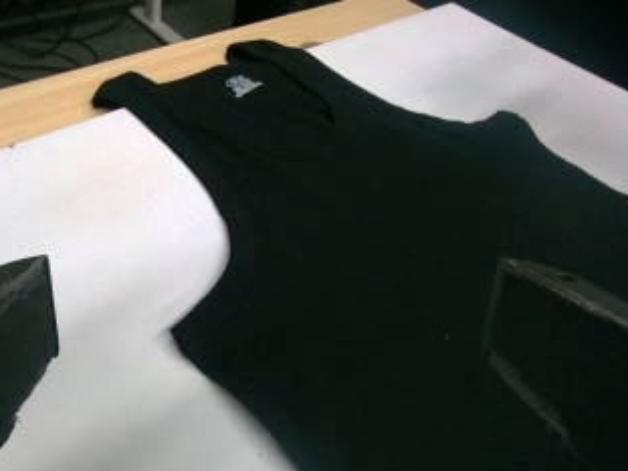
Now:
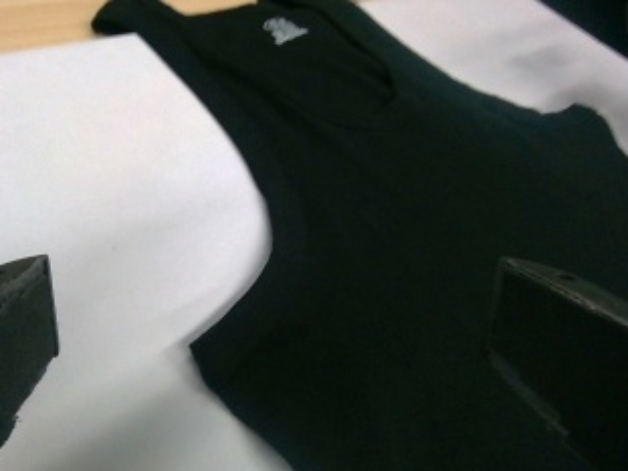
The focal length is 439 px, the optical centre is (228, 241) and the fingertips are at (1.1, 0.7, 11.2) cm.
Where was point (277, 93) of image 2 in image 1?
[236, 139]
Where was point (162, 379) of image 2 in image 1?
[152, 355]
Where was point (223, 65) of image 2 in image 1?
[192, 123]
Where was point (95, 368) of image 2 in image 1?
[93, 364]
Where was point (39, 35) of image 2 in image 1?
[53, 117]
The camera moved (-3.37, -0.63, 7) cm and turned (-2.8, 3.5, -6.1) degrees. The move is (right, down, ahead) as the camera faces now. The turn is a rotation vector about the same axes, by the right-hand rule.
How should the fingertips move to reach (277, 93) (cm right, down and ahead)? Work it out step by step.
Match in image 1: (236, 139)
Lens distortion: small
With the camera's turn undone = (236, 139) rotated by (2.8, -3.5, 6.1) degrees = (221, 116)
Disparity in x = 221 - 277 = -56 px
Pixels from centre = 221 - 228 = -7 px
Depth = (focal length · move right - pixels from centre · move ahead) / disparity = (439 · (-3.37) - (-7) · 7) / (-56) = (-1479.43 - (-49)) / (-56) = -1430.43 / (-56) = 25.5 cm
Right of the camera = (x - centre x) · depth / focal length = (277 - 228) · 25.5 / 439 = 2.8 cm
Down from the camera = (y - centre y) · depth / focal length = (93 - 241) · 25.5 / 439 = -8.6 cm
Offset = (right, down, depth) - fingertips = (2.8, -8.6, 25.5) - (1.1, 0.7, 11.2) = (1.7, -9.3, 14.3) cm
Between the fingers? no
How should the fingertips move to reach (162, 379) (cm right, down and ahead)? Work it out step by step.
Match in image 1: (152, 355)
Lens distortion: small
With the camera's turn undone = (152, 355) rotated by (2.8, -3.5, 6.1) degrees = (114, 324)
Disparity in y = 324 - 379 = -55 px
Pixels from centre = 324 - 241 = 83 px
Depth = (focal length · move down - pixels from centre · move ahead) / disparity = (439 · (-0.63) - 83 · 7) / (-55) = (-276.57 - 581) / (-55) = -857.57 / (-55) = 15.6 cm
Right of the camera = (x - centre x) · depth / focal length = (162 - 228) · 15.6 / 439 = -2.3 cm
Down from the camera = (y - centre y) · depth / focal length = (379 - 241) · 15.6 / 439 = 4.9 cm
Offset = (right, down, depth) - fingertips = (-2.3, 4.9, 15.6) - (1.1, 0.7, 11.2) = (-3.4, 4.2, 4.4) cm
Between the fingers? no
